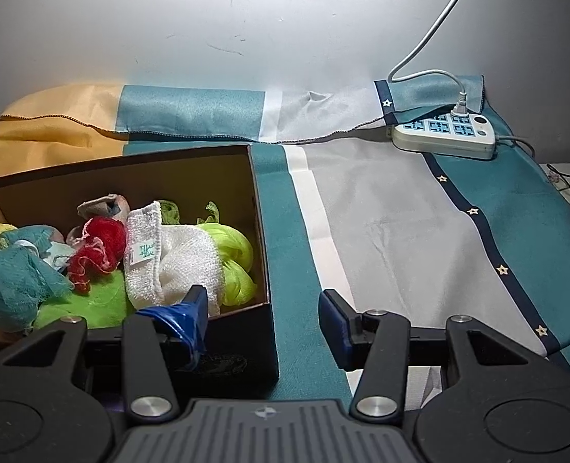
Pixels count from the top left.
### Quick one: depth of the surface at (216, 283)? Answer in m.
0.31

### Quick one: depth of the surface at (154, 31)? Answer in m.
0.52

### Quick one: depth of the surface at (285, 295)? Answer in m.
0.38

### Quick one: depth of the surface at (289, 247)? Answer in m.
0.43

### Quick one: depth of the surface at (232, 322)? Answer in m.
0.24

